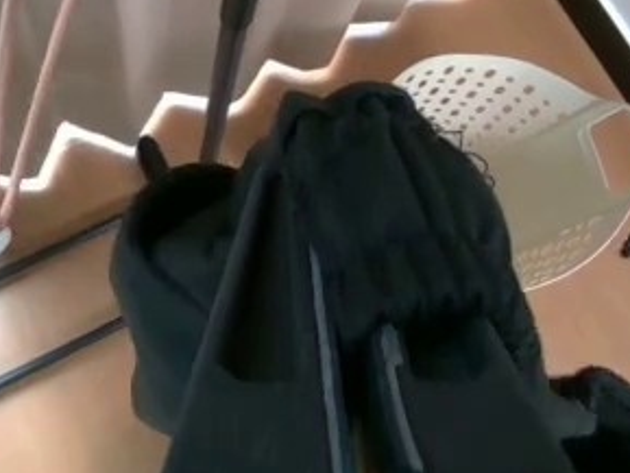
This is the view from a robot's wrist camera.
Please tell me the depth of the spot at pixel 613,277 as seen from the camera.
145.8 centimeters
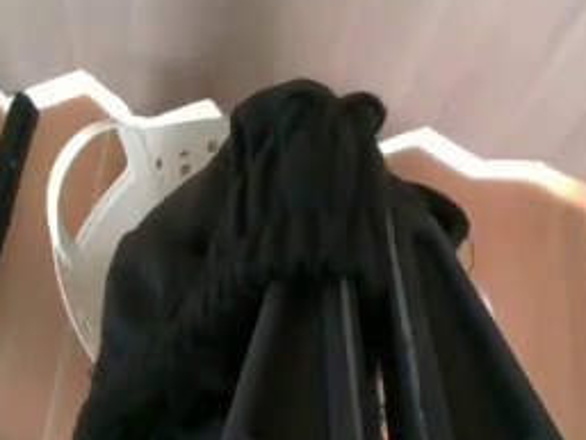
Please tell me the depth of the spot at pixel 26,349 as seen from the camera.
105.4 centimeters
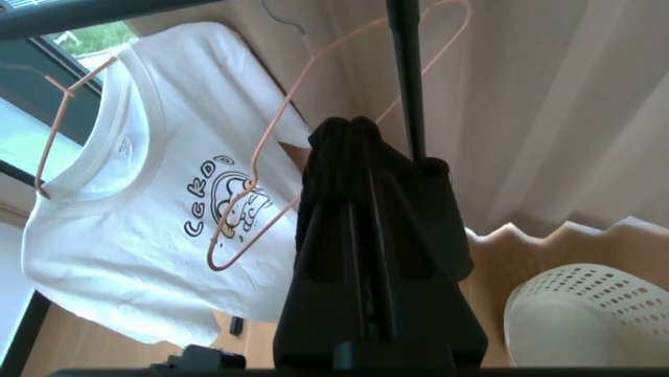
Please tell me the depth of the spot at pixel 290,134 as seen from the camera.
69.9 centimeters
